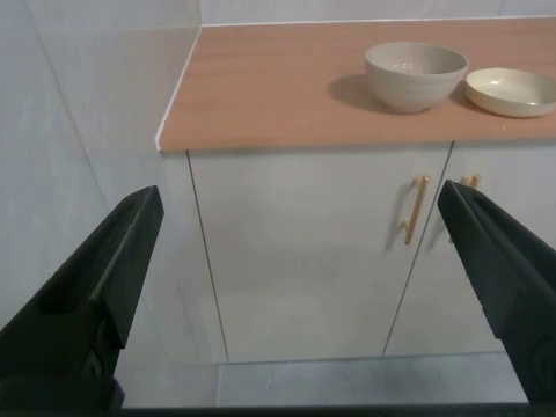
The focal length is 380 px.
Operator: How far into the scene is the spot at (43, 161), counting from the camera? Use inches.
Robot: 9 inches.
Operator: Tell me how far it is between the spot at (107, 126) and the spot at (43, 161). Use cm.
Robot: Estimated: 11 centimeters.
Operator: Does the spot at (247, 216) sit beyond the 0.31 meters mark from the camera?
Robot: yes
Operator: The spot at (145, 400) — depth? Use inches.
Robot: 17 inches or so.
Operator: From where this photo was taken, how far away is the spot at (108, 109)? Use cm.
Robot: The depth is 32 centimeters.
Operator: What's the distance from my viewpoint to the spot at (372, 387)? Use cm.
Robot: About 99 centimeters from the camera.
